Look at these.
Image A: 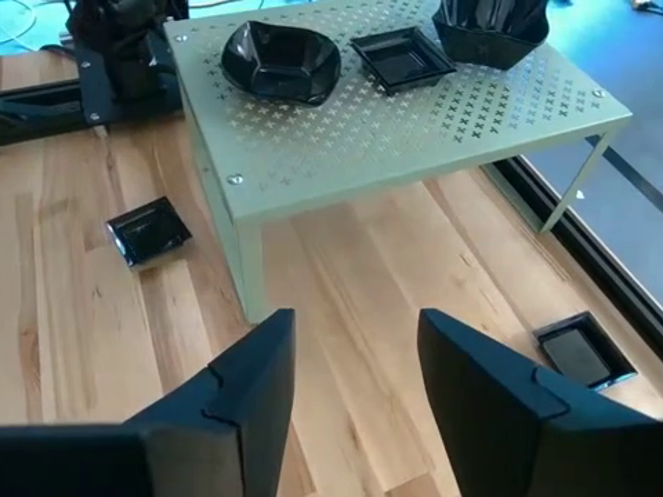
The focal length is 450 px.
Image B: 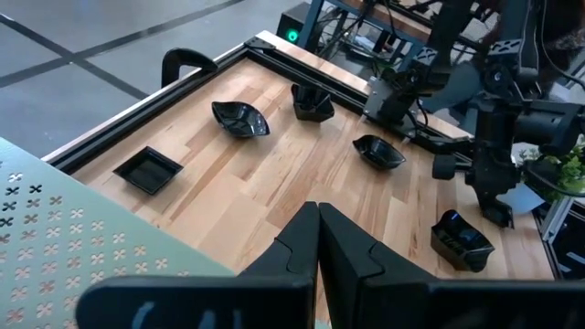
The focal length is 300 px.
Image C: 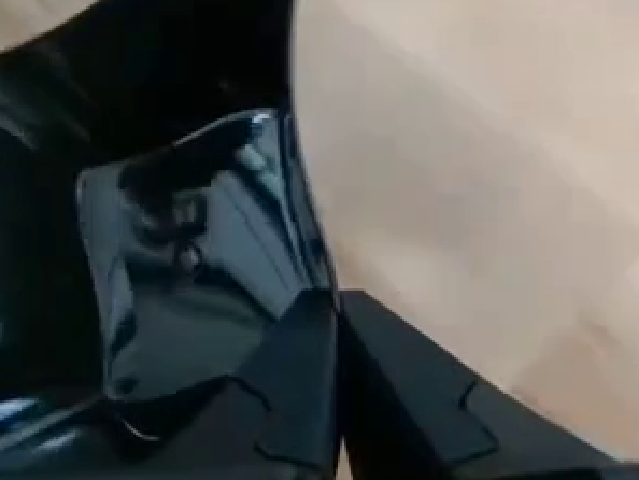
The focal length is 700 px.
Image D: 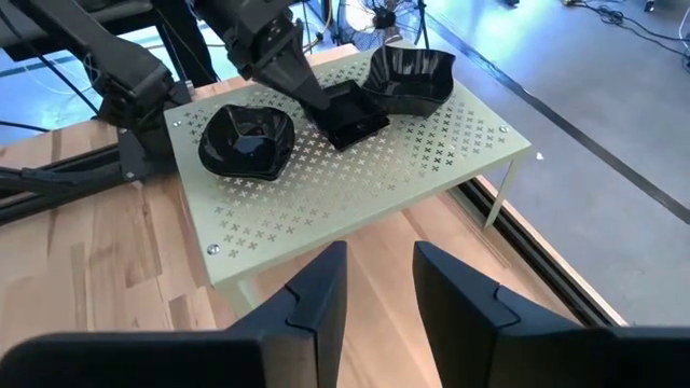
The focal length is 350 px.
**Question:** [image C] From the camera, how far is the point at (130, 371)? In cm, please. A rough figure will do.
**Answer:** 13

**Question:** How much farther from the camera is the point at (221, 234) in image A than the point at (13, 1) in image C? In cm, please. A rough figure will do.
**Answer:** 22

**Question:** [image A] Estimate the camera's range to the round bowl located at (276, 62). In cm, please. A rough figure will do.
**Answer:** 32

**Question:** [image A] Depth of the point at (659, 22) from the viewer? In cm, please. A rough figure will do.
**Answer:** 262

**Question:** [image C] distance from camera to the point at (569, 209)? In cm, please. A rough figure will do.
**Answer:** 15

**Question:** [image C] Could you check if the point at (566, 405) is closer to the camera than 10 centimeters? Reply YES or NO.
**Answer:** NO

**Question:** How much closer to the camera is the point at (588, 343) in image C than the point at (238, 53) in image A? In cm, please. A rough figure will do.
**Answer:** 16

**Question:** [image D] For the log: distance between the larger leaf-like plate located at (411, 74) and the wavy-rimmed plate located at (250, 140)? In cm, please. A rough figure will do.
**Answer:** 19

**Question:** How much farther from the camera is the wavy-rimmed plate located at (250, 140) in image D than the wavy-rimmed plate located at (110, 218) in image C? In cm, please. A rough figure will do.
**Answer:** 19

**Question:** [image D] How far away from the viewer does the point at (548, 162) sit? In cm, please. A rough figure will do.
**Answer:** 169

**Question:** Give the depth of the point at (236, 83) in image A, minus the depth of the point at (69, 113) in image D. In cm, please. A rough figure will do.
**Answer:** -166

